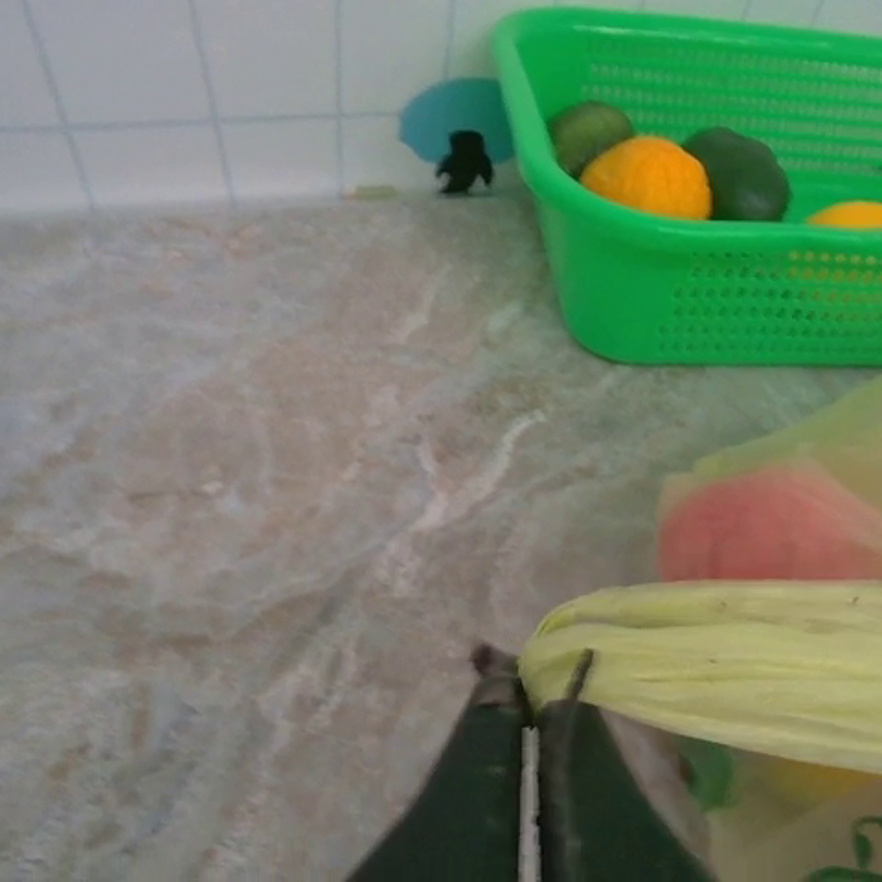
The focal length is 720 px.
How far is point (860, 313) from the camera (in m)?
0.33
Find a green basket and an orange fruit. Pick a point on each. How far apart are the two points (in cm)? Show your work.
Green basket: pixel (866, 118), depth ≈ 49.5 cm
Orange fruit: pixel (645, 173), depth ≈ 36.2 cm
Gap across the image ≈ 19.8 cm
Depth gap = 49.5 − 36.2 = 13.3 cm
Total distance = √(gap across the image² + depth gap²) = √(19.8² + 13.3²) = 23.9 cm
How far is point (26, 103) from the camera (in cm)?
38.4
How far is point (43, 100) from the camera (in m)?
0.39
